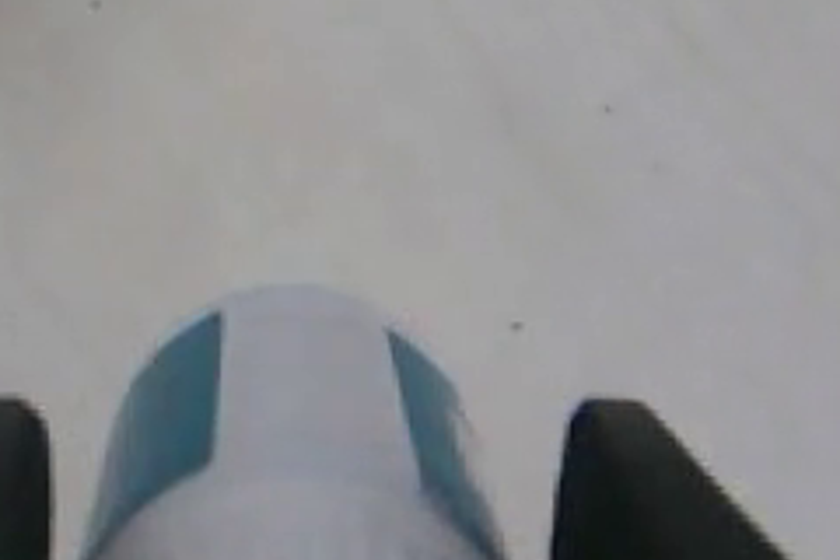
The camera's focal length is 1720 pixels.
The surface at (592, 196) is 0 mm above the tabletop.
